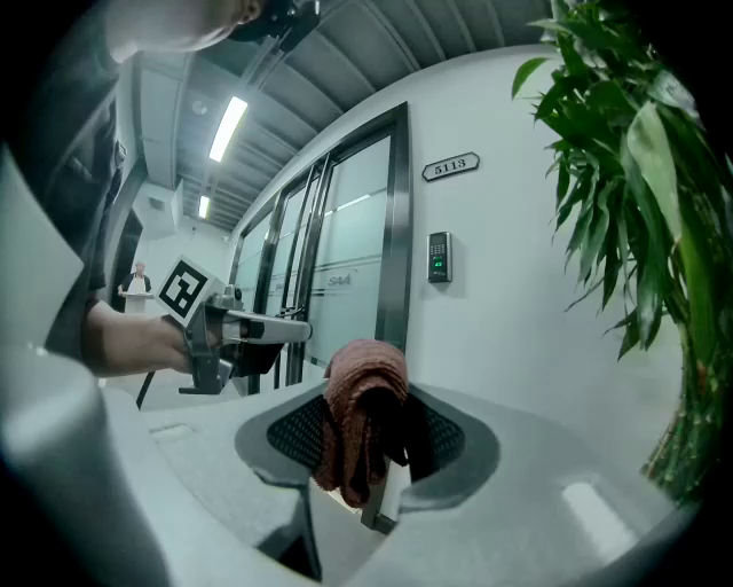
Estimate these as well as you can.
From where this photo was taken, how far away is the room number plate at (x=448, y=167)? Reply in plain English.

It's about 63.5cm away.

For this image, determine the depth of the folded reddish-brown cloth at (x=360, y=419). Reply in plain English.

Roughly 7.0cm.

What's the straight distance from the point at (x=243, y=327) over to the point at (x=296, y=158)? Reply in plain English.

roughly 297.7cm

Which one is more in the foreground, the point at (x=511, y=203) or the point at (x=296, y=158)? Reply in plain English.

Looks like the point at (x=511, y=203).

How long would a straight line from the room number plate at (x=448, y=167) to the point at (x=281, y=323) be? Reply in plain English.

My estimate is 87.7cm.

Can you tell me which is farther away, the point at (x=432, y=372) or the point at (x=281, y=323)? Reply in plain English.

The point at (x=432, y=372), I'd say.

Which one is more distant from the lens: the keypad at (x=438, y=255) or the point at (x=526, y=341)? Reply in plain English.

The keypad at (x=438, y=255) is deeper.

